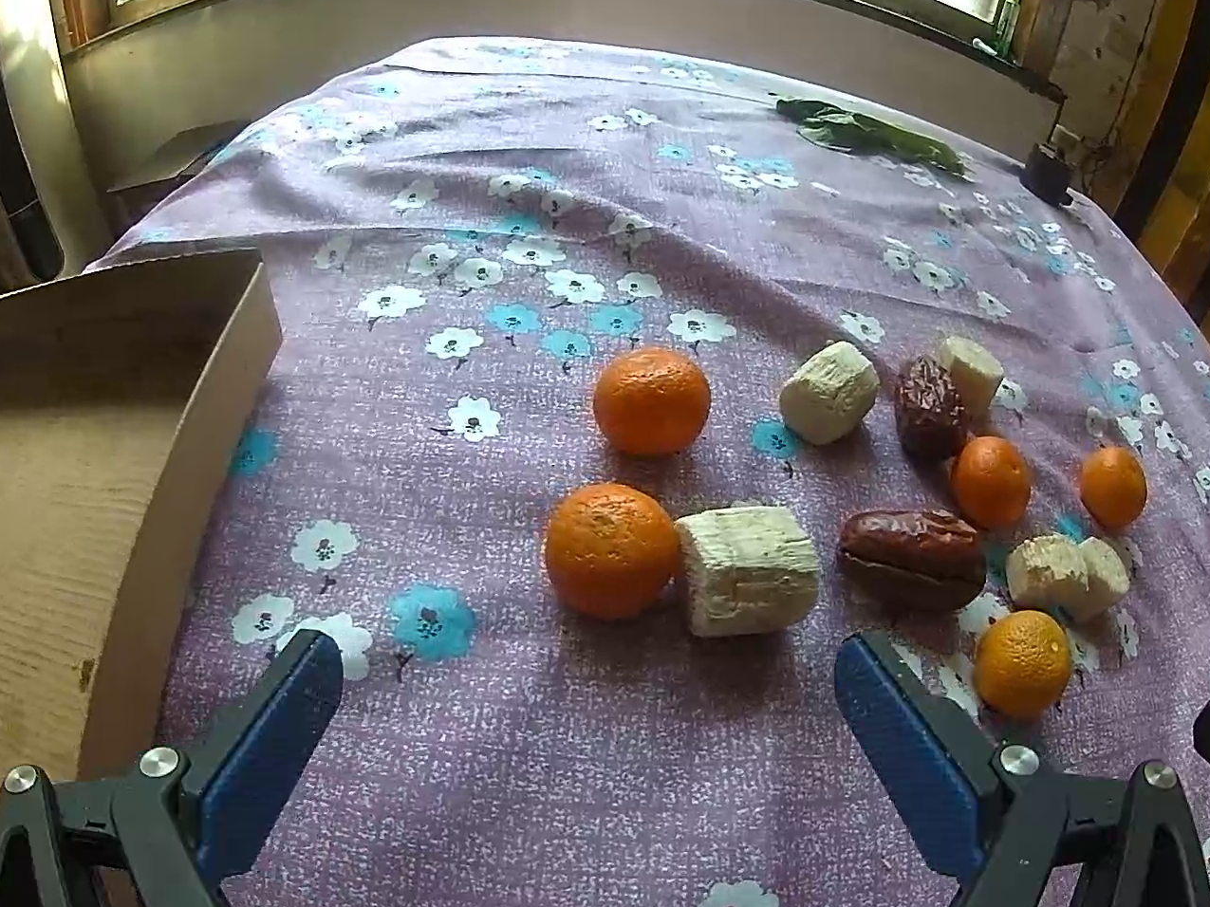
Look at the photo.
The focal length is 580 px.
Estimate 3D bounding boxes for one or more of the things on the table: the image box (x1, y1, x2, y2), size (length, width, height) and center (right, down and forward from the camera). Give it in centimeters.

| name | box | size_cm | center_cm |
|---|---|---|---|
| brown dried date | [838, 510, 986, 612] | [4.7, 2.5, 2.5] | [9.1, 3.4, 15.6] |

